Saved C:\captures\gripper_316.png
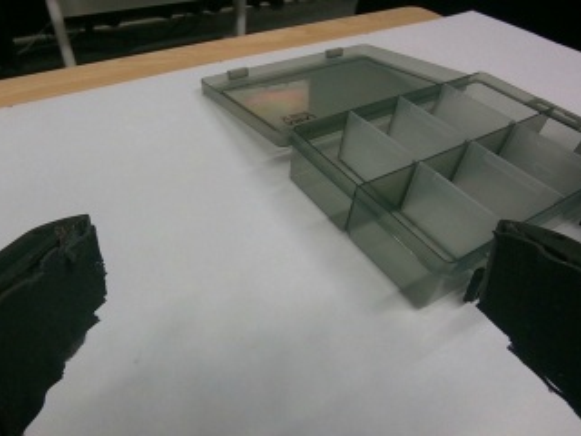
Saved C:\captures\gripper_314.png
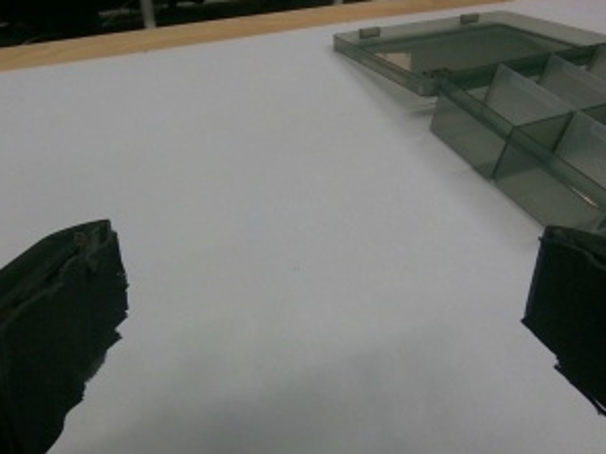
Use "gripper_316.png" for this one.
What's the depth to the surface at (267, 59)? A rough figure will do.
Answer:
approximately 42 centimeters
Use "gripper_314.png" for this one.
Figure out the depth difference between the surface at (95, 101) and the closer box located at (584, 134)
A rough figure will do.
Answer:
approximately 5 centimeters
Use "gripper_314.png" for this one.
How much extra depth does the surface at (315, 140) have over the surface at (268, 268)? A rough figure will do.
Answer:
approximately 8 centimeters
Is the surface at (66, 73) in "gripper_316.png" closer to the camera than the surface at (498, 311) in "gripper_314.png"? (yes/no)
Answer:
no
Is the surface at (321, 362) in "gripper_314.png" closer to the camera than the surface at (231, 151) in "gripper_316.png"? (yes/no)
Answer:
yes
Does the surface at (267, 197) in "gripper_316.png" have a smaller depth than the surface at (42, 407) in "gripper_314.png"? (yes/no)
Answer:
no
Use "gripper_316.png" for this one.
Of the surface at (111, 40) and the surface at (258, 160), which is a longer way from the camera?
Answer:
the surface at (111, 40)
